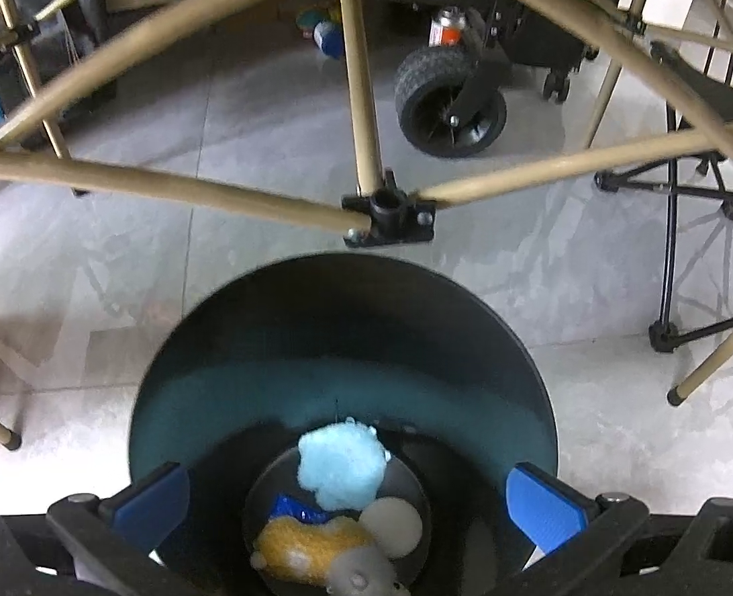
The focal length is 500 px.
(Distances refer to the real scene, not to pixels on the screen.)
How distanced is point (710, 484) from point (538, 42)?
2.583ft

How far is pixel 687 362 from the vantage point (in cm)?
60.2

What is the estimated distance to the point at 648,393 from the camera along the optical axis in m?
0.570

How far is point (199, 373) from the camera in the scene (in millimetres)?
290

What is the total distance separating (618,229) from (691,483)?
1.366 ft

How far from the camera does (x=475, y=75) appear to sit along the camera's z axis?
2.167ft

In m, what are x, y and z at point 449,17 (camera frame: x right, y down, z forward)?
(0.147, -0.495, 0.774)

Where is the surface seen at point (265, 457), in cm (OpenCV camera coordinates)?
(-9.8, 15.3, 46.2)

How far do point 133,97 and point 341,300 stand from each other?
0.836 metres

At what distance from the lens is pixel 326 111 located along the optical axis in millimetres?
860

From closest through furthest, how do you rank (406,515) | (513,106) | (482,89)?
(406,515), (482,89), (513,106)

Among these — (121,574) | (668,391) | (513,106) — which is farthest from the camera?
(513,106)

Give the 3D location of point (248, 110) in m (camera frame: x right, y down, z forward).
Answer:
(-0.211, -0.346, 0.857)

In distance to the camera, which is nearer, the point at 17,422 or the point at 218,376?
the point at 218,376

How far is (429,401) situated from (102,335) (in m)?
0.430

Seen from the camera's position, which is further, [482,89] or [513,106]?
[513,106]

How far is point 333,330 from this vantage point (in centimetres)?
34.9

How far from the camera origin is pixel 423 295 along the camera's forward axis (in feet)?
1.012

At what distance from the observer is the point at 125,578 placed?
60mm

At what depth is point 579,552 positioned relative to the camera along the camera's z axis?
0.070m

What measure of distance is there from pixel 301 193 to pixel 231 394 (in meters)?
0.449

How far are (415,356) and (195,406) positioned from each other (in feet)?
0.511

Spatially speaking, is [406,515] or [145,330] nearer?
[406,515]
